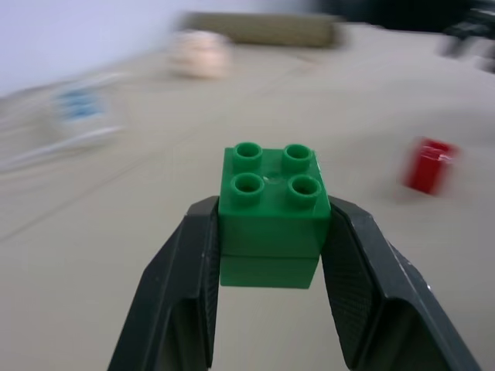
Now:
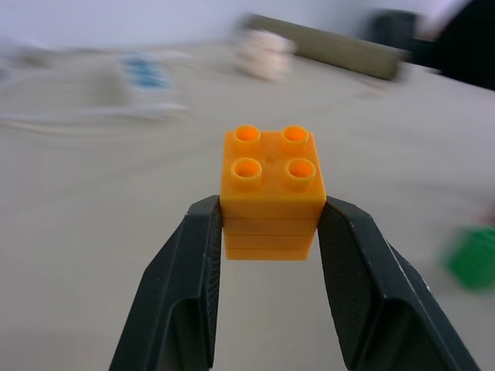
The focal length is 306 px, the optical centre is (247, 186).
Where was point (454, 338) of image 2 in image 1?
on the gripper
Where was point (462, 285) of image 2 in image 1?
hidden
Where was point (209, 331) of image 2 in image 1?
on the gripper
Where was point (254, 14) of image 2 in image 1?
[184, 13]
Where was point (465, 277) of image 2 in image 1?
hidden
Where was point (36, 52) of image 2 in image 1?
out of view
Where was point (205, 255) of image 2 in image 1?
on the gripper
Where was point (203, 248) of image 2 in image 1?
on the gripper
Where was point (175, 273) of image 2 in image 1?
on the gripper
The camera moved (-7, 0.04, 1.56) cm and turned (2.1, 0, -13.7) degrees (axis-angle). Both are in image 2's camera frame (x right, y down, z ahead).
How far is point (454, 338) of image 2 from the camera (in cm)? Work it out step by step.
In image 1: it moves with the camera, so can't triangulate
Depth by eye ~ 5.6 cm
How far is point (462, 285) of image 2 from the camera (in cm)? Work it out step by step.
In image 1: hidden, so can't triangulate
Depth by eye ~ 21.1 cm
